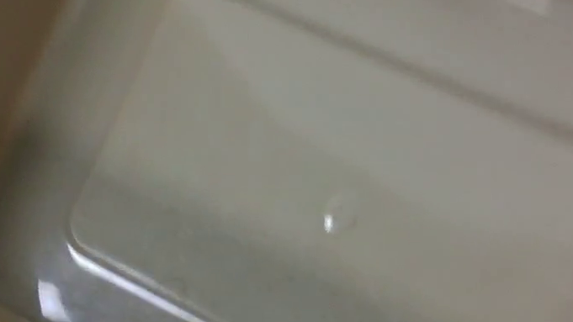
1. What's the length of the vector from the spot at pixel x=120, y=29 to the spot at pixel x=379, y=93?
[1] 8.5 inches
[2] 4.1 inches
[2] 4.1 inches
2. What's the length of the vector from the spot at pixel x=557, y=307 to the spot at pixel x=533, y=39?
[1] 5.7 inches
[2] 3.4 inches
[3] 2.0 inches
[2] 3.4 inches
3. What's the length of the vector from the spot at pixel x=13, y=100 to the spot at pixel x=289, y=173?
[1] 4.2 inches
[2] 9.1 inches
[1] 4.2 inches
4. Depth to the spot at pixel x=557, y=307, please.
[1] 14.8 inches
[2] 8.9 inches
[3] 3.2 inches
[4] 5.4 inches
[2] 8.9 inches
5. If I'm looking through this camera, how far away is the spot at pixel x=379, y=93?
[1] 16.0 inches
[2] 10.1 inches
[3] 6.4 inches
[2] 10.1 inches
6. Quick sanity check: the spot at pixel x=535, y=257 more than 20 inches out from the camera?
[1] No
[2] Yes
[1] No
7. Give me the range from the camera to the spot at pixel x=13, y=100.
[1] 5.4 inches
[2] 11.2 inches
[2] 11.2 inches
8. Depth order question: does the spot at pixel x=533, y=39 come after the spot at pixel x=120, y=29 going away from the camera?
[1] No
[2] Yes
[1] No
